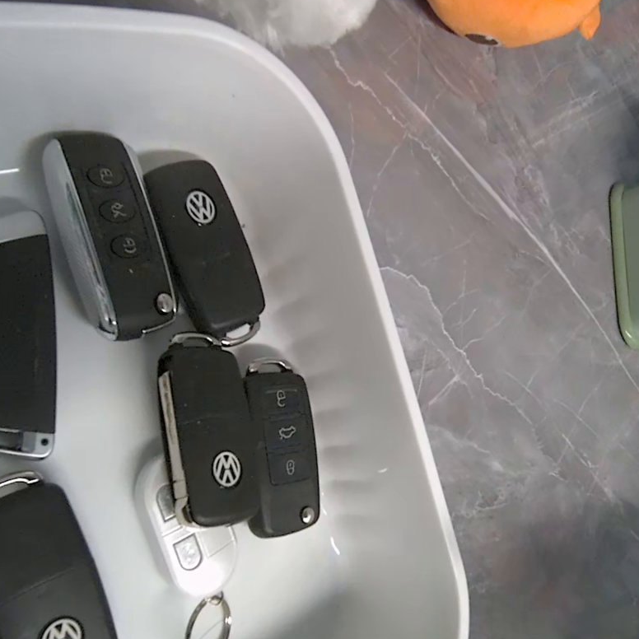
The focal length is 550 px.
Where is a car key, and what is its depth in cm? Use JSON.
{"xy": [198, 223], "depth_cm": 21.5}
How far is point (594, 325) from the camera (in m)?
0.419
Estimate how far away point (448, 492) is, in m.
0.309
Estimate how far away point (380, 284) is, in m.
0.203
